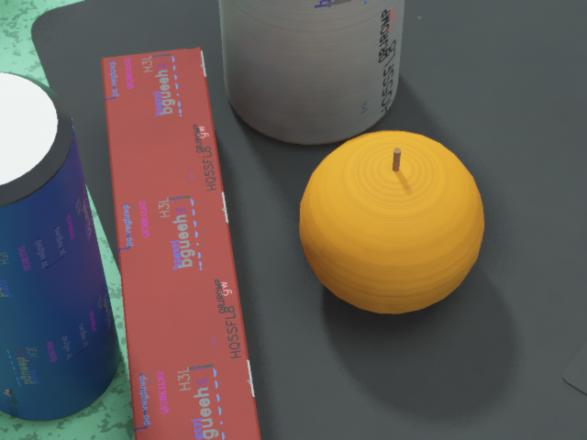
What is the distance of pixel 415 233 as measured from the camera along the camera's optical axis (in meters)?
0.463

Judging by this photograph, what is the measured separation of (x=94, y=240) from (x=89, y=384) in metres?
0.064

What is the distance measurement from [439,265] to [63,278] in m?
0.132

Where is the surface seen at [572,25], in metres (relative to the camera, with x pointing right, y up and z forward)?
(0.125, 0.087, 0.599)

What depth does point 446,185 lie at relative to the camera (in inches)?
18.56

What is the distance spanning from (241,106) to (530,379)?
0.164 meters

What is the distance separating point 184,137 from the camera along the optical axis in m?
0.506

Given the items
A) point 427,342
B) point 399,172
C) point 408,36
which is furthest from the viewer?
point 408,36

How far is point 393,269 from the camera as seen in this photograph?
466mm

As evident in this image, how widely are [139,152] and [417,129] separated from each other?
4.98 inches

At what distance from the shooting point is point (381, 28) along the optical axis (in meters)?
0.515

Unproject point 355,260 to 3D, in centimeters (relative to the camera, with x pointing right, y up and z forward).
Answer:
(2.2, -1.4, 46.8)

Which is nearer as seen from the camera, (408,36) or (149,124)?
(149,124)

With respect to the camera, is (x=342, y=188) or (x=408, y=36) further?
(x=408, y=36)

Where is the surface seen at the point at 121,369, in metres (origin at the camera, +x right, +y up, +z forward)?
(-0.064, -0.056, 0.497)

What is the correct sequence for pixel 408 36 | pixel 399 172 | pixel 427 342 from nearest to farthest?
pixel 399 172 < pixel 427 342 < pixel 408 36

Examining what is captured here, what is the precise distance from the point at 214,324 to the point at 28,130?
0.103 m

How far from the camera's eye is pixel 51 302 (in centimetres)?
42.5

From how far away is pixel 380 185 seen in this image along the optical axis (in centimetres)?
46.7

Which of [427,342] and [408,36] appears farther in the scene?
[408,36]

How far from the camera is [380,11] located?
506mm

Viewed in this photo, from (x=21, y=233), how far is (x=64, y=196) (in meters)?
0.017

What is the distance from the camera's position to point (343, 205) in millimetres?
469
